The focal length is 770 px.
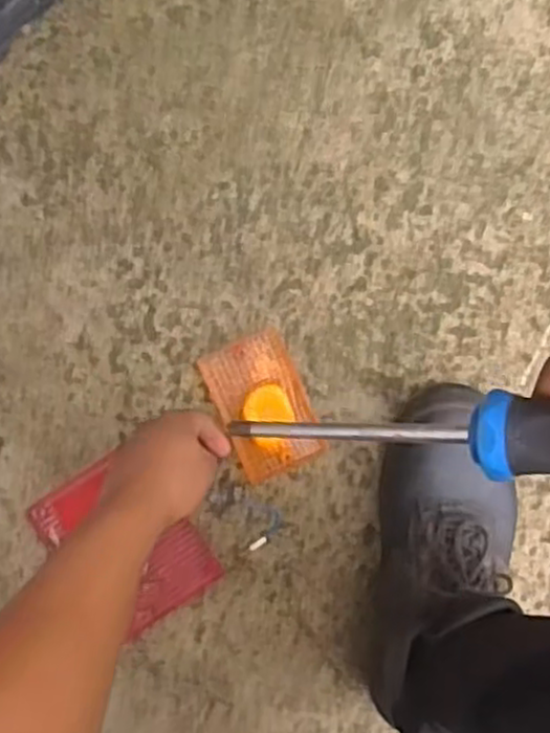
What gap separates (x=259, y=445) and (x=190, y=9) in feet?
1.26

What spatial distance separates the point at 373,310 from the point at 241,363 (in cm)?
12.7

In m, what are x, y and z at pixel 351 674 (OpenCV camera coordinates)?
(0.069, 0.281, 0.682)

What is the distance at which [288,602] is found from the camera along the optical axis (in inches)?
26.87

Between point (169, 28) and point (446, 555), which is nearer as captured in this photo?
point (446, 555)

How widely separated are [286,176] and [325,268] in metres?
0.09

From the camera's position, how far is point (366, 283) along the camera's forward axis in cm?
68.9

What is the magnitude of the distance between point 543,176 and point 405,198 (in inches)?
4.84

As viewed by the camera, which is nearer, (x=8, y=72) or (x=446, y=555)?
(x=446, y=555)

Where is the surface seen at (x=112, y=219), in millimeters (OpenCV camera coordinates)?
(-144, -128, 686)

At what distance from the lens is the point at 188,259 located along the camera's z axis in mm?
687

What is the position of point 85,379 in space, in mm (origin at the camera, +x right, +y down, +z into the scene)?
(-169, 13, 682)

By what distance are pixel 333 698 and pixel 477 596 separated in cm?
20.9

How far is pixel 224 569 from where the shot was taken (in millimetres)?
680

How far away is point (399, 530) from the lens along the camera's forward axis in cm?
62.8

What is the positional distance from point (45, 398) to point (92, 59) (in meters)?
0.30

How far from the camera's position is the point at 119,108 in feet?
2.26

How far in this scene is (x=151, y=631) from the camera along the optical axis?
676 millimetres

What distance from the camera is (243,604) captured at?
0.68 m

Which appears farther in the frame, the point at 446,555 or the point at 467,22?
the point at 467,22

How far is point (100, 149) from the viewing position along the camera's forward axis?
2.253 feet
